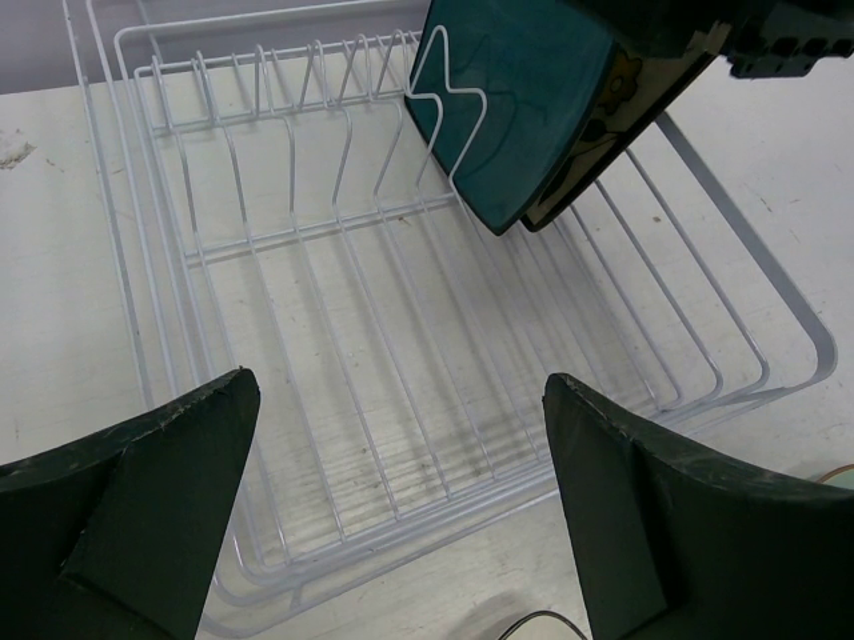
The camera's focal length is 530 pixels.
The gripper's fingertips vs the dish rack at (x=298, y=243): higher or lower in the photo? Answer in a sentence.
The gripper's fingertips are lower in the photo.

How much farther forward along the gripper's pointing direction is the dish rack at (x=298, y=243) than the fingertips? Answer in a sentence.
The dish rack is 0.185 m ahead.

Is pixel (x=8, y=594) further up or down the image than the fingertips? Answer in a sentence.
In the image, pixel (x=8, y=594) appears further down.

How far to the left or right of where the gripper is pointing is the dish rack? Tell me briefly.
Maybe 0.076 m left.

